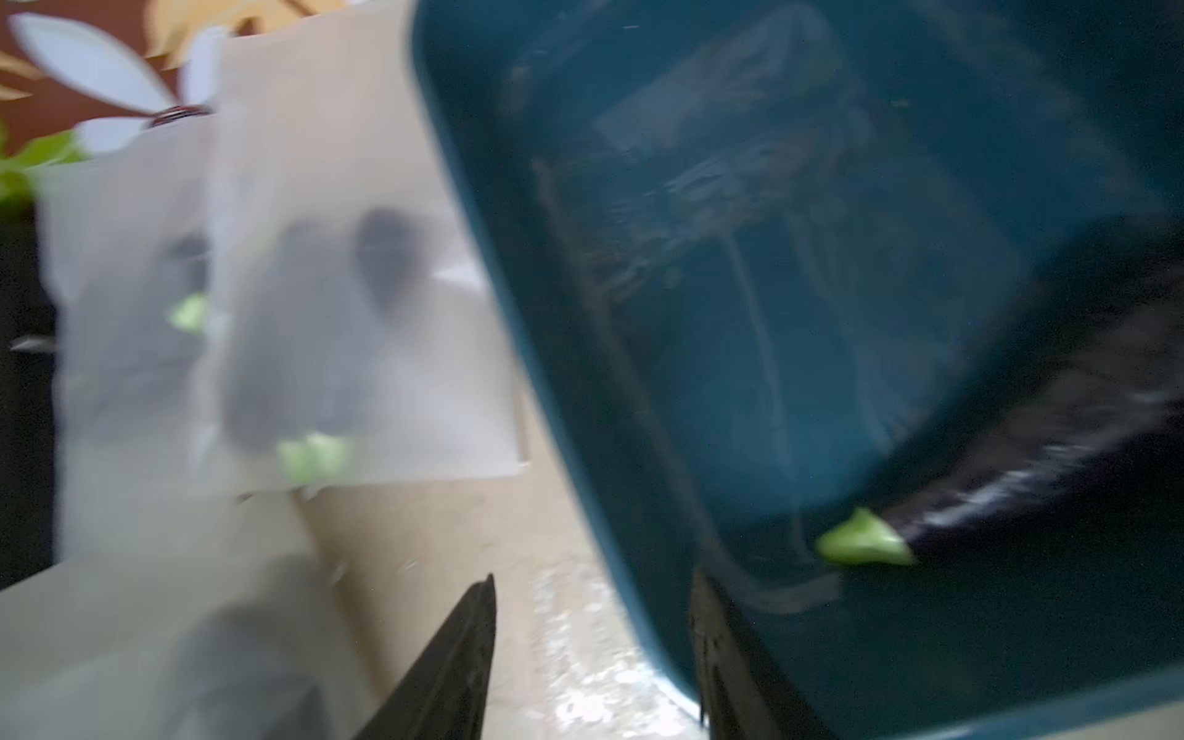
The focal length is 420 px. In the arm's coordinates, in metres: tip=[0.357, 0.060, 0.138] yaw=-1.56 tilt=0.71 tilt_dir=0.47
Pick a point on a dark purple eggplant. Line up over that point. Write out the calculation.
Dark purple eggplant: pixel (1038, 441)
Spot straight below the gripper: (670, 525)
Error right in the image ≈ 0.127 m
Error up in the image ≈ 0.035 m
Image right, in the arm's axes = (cos(yaw), sin(yaw)) = (cos(-1.56), sin(-1.56)) = (0.011, -1.000)
Image up, in the arm's axes = (-sin(yaw), cos(yaw)) = (1.000, 0.011)
Move = error right × image right + error up × image up = 0.127 × (0.011, -1.000) + 0.035 × (1.000, 0.011) = (0.036, -0.127) m
Target = tip + move = (0.357, 0.060) + (0.036, -0.127) = (0.393, -0.067) m
Length of the move = √(0.036² + (-0.127)²) = 0.132 m
Lined up before the move (within 0.02 m)? 0.132 ≥ 0.02, so no
